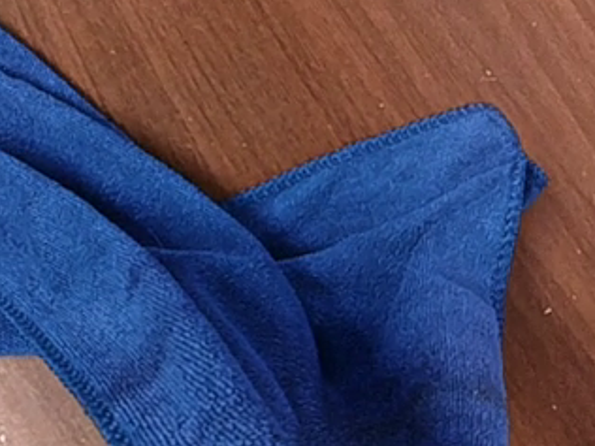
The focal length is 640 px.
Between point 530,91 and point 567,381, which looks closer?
point 567,381

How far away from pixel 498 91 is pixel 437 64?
0.027m

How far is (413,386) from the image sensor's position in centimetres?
18.4

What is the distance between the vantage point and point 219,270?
0.213m

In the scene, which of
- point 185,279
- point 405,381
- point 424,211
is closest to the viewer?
point 405,381

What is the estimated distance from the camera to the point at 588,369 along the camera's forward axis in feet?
0.752

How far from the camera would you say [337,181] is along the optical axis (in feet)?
0.766

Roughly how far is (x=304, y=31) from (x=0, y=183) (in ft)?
0.427

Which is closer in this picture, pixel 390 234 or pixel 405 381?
pixel 405 381

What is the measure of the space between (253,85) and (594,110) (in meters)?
0.144

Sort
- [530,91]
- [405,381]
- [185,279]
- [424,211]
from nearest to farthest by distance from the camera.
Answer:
[405,381] < [185,279] < [424,211] < [530,91]

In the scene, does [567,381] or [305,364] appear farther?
[567,381]

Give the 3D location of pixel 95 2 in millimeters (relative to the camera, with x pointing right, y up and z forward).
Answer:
(-84, 92, 247)

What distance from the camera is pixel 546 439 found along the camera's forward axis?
223mm

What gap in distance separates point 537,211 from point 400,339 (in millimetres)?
84

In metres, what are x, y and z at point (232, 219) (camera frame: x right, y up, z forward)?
(-0.023, 0.001, 0.224)

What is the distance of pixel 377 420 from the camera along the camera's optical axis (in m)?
0.181

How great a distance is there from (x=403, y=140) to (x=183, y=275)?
0.315 ft

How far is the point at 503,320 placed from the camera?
0.226 metres

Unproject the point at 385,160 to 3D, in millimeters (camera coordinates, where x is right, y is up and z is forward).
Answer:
(32, 23, 236)

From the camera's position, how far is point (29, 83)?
233 mm

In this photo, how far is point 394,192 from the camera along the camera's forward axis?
23.3cm

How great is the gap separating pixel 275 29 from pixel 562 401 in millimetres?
185
